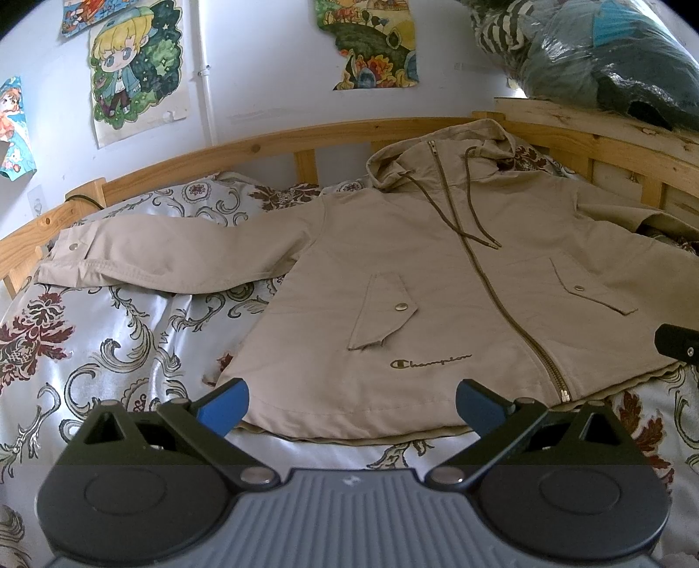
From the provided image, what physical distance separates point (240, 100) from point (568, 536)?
828 millimetres

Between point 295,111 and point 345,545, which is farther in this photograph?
point 295,111

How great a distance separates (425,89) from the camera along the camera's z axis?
71.5cm

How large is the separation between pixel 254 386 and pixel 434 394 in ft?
0.506

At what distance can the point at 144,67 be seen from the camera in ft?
1.591

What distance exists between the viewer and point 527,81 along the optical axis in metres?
0.535

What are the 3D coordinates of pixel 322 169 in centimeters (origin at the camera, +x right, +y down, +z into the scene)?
(-6.9, -31.6, 71.4)

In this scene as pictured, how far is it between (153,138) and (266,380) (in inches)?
26.55

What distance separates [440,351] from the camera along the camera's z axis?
12.04 inches

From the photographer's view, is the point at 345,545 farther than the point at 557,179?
No

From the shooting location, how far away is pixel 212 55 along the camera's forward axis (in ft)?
1.749

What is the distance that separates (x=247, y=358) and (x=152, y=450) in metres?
0.239

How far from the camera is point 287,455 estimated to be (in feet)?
0.745

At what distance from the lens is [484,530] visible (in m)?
0.042

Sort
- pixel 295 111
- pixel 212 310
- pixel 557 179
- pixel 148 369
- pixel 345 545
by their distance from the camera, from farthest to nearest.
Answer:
pixel 295 111 > pixel 557 179 > pixel 212 310 > pixel 148 369 > pixel 345 545

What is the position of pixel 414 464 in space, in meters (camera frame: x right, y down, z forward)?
(0.045, 0.116, 0.210)

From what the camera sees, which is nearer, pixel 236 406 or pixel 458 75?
pixel 236 406

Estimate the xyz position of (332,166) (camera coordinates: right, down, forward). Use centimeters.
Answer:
(-4.5, -32.4, 71.8)

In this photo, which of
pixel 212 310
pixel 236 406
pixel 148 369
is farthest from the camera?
pixel 212 310

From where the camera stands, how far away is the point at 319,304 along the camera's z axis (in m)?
0.385

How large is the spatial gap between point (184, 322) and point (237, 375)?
15.9 centimetres

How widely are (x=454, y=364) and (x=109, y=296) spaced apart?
42.5 centimetres

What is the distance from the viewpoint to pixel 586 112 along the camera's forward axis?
469mm
